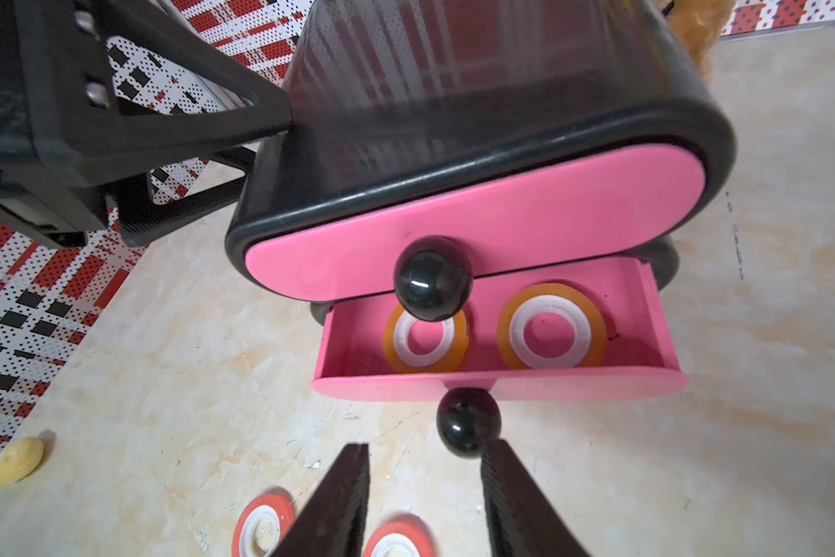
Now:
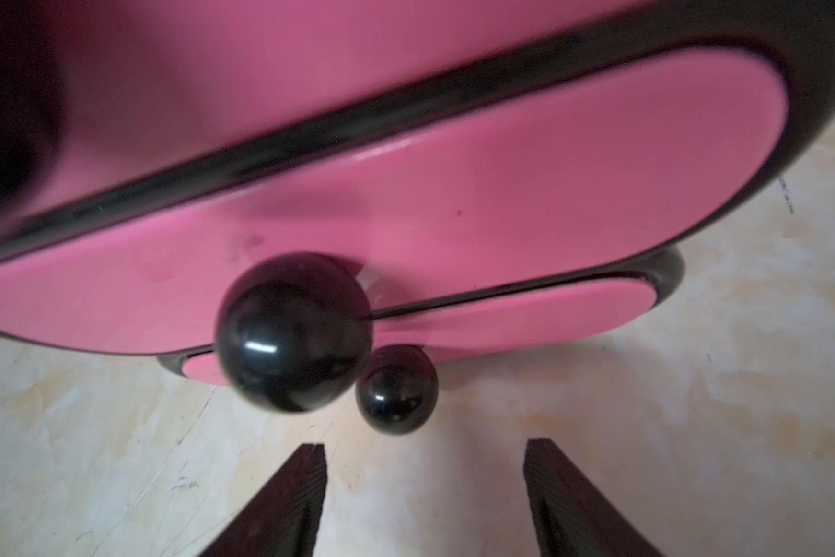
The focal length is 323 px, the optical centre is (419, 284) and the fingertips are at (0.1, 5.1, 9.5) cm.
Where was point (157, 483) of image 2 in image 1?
[333, 415]
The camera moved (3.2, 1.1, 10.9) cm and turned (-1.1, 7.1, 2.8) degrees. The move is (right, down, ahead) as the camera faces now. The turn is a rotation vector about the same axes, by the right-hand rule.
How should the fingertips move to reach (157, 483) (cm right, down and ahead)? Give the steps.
Match in image 1: (333, 415)
Lens distortion: small
Without the rotation = (333, 415) rotated by (1.1, -7.1, -2.8) degrees = (296, 418)
Shift in x = 296 - 157 = 139 px
Pixels from centre = 296 - 419 = -123 px
Depth = (focal length × move right - pixels from centre × move ahead) / shift = (323 × 3.2 - (-123) × 10.9) / 139 = (1033.6 - (-1340.7)) / 139 = 2374.3 / 139 = 17.1 cm
Right of the camera ≈ -13.9 cm
Down from the camera ≈ 9.9 cm
From the fingertips = (right, down, depth) - fingertips = (-13.9, 9.9, 17.1) - (0.1, 5.1, 9.5) = (-14.0, 4.8, 7.6) cm
Between the fingers? no
